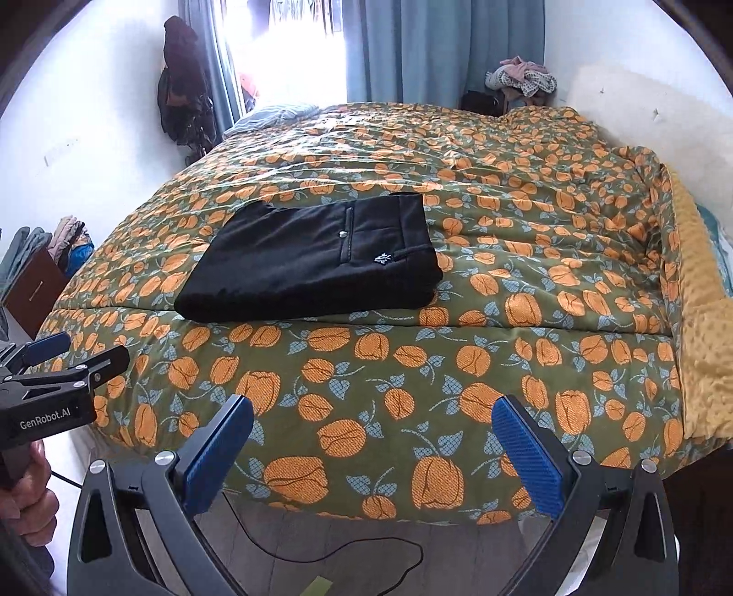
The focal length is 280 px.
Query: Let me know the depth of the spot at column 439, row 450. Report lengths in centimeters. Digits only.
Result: 20.6
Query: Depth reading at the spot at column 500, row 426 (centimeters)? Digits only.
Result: 10.3
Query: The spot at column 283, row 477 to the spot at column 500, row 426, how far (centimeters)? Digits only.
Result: 18.3
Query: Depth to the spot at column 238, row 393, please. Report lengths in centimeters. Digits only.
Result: 23.7
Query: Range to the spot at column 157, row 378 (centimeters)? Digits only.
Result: 24.5
